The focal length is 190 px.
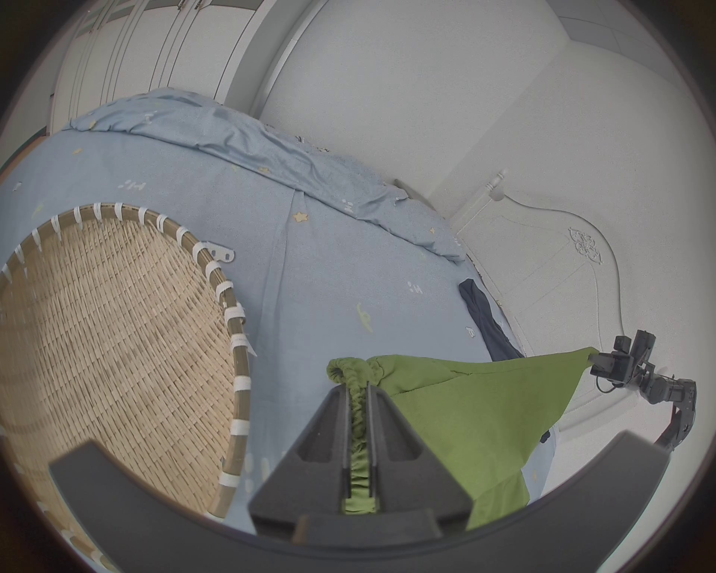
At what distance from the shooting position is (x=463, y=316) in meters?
0.535

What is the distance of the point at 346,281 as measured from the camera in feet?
1.081

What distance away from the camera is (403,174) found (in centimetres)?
145.4

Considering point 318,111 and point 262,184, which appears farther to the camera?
point 318,111

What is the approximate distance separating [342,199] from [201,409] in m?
0.515

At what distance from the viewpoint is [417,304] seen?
1.369ft

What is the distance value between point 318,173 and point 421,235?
0.403 m

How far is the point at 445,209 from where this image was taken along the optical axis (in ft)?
4.765

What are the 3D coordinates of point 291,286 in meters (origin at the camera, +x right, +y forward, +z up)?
(-0.091, 0.257, 0.001)

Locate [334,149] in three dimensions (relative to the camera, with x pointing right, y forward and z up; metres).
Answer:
(-0.168, 1.220, 0.998)

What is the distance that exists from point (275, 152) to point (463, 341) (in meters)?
0.674

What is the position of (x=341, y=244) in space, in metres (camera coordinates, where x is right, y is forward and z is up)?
(-0.035, 0.391, 0.086)

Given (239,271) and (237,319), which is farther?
(239,271)

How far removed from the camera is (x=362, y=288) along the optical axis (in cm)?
34.4

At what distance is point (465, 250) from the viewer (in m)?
1.153

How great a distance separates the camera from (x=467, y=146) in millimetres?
1279

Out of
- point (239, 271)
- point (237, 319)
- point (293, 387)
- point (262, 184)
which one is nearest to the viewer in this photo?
point (237, 319)

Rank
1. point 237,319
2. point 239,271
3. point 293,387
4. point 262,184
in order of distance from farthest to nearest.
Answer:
1. point 262,184
2. point 239,271
3. point 293,387
4. point 237,319

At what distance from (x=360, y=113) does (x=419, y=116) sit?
0.443 metres

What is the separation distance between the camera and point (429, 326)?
39.1 cm

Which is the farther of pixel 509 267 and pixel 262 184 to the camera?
pixel 509 267

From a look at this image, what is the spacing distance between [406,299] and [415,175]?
4.924ft

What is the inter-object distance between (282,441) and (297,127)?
1584mm
